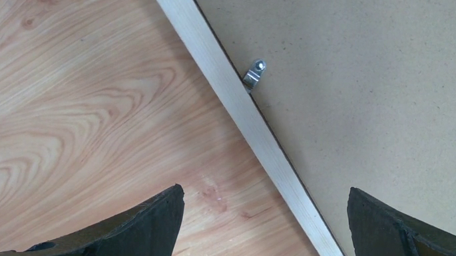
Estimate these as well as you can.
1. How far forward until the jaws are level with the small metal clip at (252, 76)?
Something like 3.3 in.
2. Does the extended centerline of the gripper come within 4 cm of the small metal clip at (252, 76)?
yep
